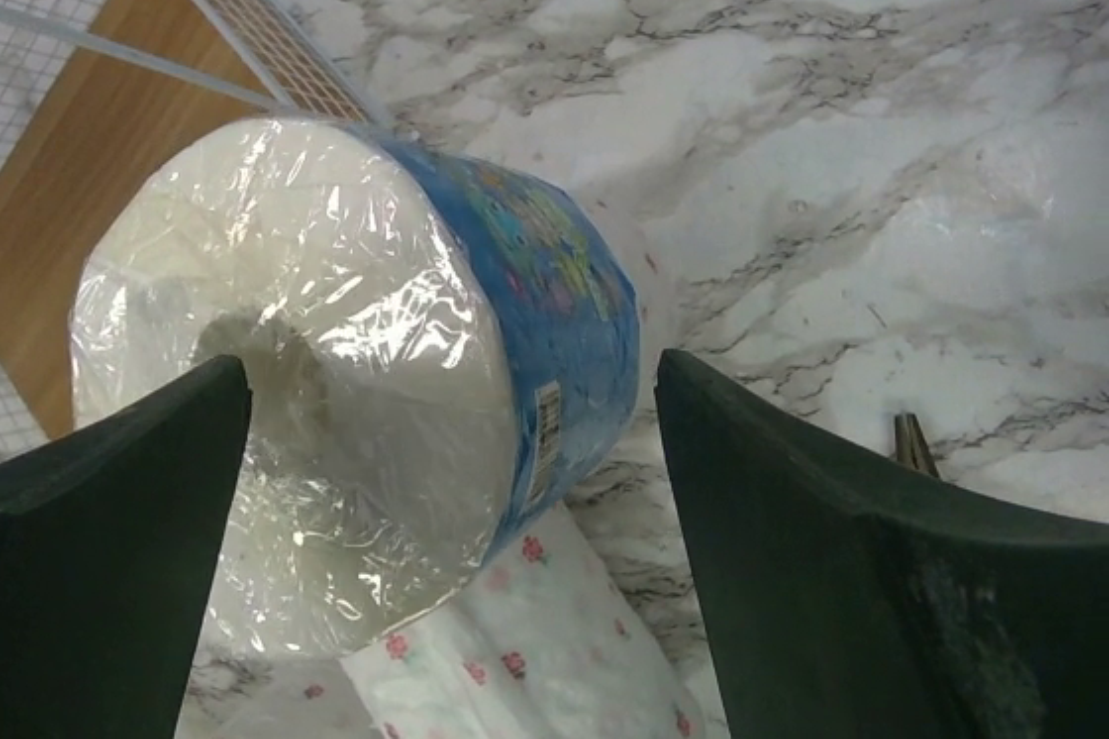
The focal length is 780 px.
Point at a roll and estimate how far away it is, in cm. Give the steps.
Pixel: (428, 317)
Edges: (212, 135), (488, 558)
Apparent size = sqrt((488 - 212)**2 + (558 - 135)**2) = 505 px
Actual size ~ 9.8 cm
Depth = focal length * actual size / apparent size = 780 * 9.8 / 505 = 15.1 cm
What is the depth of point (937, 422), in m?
0.299
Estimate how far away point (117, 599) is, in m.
0.096
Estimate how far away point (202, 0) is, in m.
0.337
